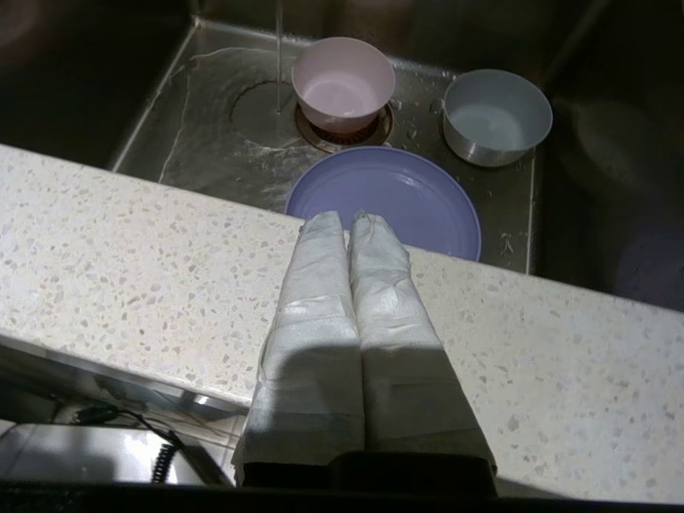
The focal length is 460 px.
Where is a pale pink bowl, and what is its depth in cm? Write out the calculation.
Location: (343, 77)
Opposite edges: (303, 53), (377, 112)
Size in pixels = sqrt((377 - 303)^2 + (112 - 53)^2) = 95 px
Physical size: about 11.7 cm
Depth = focal length * physical size / size in pixels = 460 * 11.7 / 95 = 56.7 cm
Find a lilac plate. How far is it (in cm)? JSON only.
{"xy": [372, 179], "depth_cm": 51.3}
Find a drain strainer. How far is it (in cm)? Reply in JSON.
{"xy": [372, 136], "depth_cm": 56.7}
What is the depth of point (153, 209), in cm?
24.0
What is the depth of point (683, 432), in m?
0.20
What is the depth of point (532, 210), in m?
0.53
